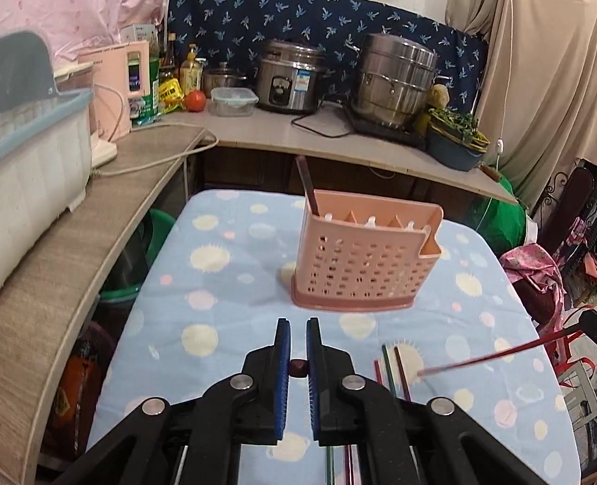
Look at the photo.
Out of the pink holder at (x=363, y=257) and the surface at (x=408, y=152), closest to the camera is the pink holder at (x=363, y=257).
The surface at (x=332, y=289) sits 36.2 centimetres from the camera.
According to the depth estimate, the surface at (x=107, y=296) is 50.5 centimetres from the camera.
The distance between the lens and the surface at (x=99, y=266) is 29.2 centimetres.
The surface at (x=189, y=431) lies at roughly 5.9 centimetres from the camera.
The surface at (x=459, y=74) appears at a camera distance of 97.1 centimetres.
